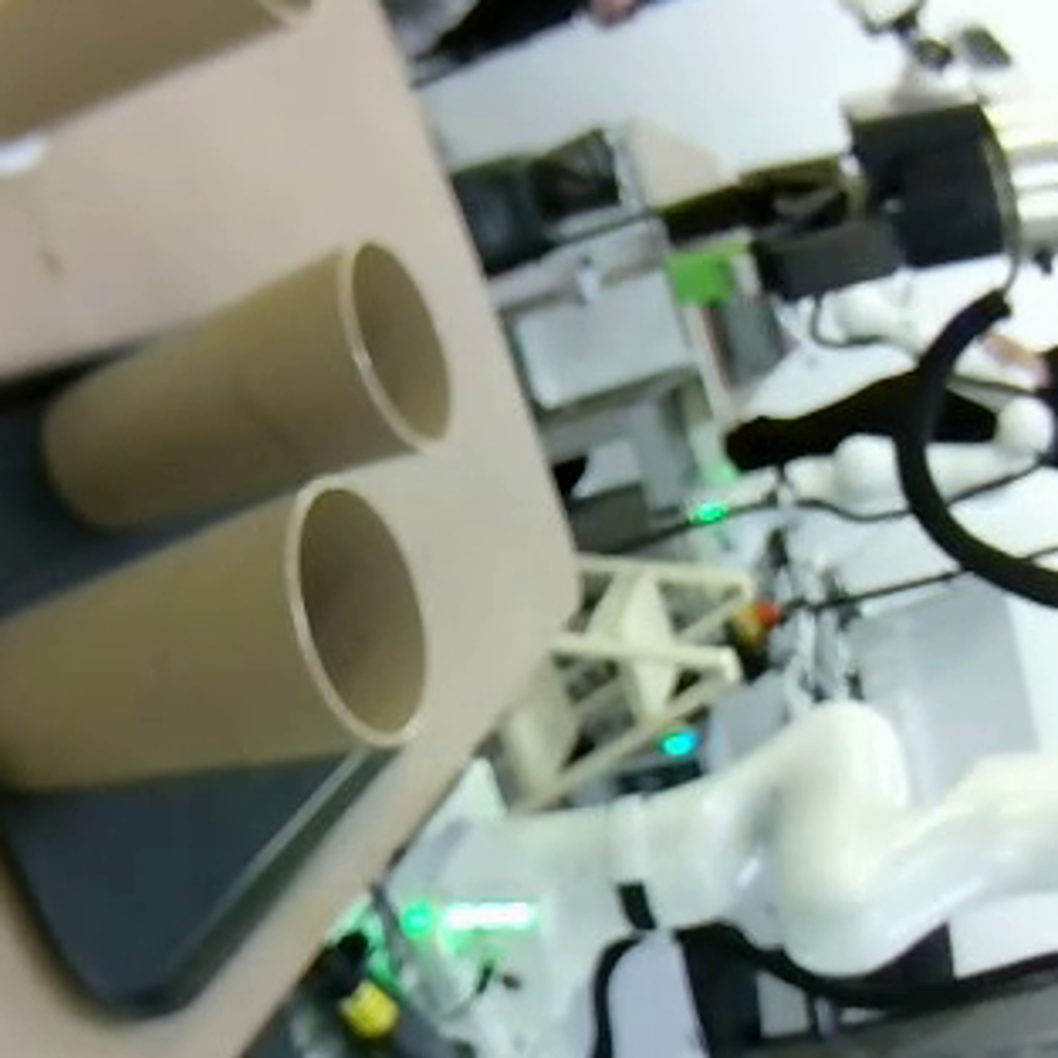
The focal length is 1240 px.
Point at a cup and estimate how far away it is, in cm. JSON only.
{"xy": [312, 380], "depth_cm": 42.6}
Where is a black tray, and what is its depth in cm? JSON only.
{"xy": [147, 880], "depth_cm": 50.9}
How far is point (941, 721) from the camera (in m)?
2.44
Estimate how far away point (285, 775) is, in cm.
61.8
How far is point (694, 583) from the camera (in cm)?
223.7
